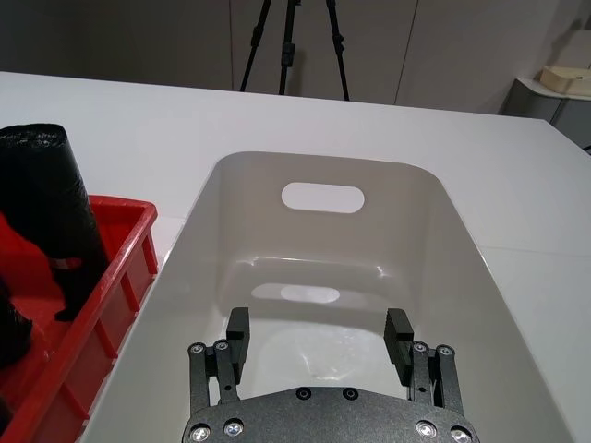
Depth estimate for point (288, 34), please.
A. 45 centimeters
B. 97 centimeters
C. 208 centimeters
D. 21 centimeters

B

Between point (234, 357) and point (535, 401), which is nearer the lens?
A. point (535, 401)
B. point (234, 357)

B

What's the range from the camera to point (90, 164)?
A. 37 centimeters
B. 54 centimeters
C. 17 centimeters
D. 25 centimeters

B

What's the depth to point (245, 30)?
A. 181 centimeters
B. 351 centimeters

A

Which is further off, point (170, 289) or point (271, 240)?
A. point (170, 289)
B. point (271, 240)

B

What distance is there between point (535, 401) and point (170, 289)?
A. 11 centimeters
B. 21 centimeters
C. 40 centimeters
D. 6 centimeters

B

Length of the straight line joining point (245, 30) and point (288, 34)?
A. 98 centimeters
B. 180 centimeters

A

